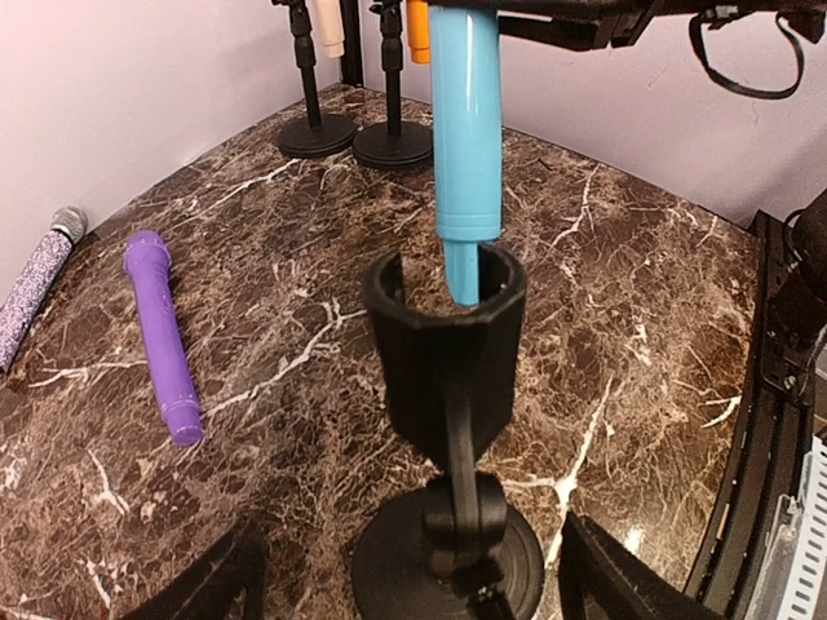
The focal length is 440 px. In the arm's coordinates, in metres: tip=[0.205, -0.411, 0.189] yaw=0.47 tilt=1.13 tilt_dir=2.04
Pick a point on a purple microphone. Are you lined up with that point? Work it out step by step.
Purple microphone: pixel (147, 258)
Going straight down, the gripper lands at: (414, 595)
Gap right in the picture: about -0.243 m
Gap up in the picture: about 0.257 m
Picture right, in the arm's axes = (cos(yaw), sin(yaw)) = (cos(0.47), sin(0.47)) = (0.892, 0.453)
Picture up, in the arm's axes = (-sin(yaw), cos(yaw)) = (-0.453, 0.892)
Move = gap right * picture right + gap up * picture up = -0.243 * (0.892, 0.453) + 0.257 * (-0.453, 0.892) = (-0.333, 0.119) m
Goal = tip + move = (0.205, -0.411) + (-0.333, 0.119) = (-0.128, -0.292) m
Length of the move = sqrt((-0.333)^2 + 0.119^2) = 0.354 m
Lined up (within 0.02 m)? 0.354 >= 0.02, so no
